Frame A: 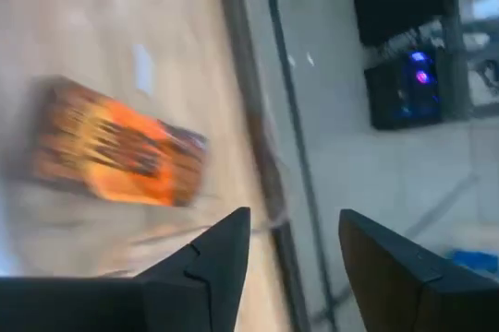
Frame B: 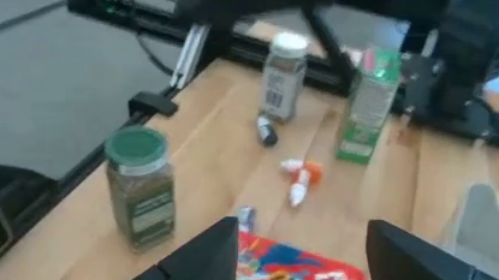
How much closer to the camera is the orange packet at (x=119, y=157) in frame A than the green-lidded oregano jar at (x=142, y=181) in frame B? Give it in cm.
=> 7
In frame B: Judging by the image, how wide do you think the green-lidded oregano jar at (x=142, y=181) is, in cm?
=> 5
